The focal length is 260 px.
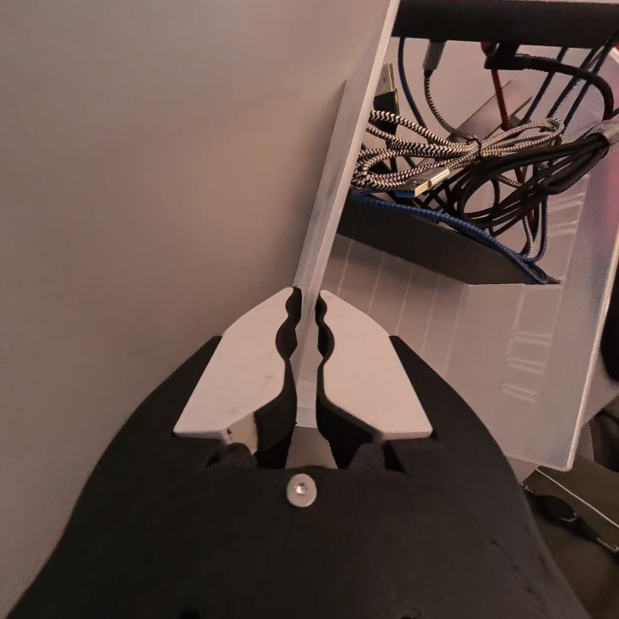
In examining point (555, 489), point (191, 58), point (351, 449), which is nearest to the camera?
point (351, 449)

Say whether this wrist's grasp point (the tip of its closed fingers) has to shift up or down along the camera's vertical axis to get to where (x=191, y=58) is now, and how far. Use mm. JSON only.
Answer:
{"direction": "up", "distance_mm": 172}

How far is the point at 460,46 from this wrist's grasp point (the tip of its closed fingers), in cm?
29.3

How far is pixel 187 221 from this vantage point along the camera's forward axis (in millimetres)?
193

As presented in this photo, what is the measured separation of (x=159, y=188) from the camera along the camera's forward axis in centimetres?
18.6

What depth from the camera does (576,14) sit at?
0.13m

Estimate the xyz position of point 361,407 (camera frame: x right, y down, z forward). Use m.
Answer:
(0.014, 0.026, 0.069)

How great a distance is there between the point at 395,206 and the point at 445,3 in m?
0.10

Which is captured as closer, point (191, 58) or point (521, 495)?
point (521, 495)

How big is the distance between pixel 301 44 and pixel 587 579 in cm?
54.3

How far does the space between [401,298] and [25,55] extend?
0.31 metres

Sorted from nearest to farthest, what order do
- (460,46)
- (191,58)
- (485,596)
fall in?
(485,596) < (191,58) < (460,46)

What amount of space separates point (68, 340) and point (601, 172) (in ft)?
1.34

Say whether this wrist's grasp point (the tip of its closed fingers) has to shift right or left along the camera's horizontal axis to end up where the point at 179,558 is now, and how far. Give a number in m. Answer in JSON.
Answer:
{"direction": "left", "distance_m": 0.020}

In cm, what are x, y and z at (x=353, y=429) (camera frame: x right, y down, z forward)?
(1.1, 3.1, 6.6)

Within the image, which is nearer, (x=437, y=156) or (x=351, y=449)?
(x=351, y=449)

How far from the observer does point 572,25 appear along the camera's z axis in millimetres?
130

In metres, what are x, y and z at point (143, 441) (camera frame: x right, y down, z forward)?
(-0.039, 0.031, 0.062)

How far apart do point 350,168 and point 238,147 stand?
12.2cm

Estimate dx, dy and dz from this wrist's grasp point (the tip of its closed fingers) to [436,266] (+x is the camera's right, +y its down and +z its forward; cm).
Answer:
(11.7, -3.1, 9.5)

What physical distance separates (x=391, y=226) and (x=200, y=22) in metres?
0.20

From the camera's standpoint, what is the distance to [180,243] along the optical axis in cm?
19.2

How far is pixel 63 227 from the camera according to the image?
0.17 metres

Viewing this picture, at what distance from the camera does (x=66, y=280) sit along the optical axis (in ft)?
0.56

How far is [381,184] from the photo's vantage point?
0.509 feet

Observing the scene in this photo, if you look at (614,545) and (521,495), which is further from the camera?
(614,545)

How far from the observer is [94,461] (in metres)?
0.18
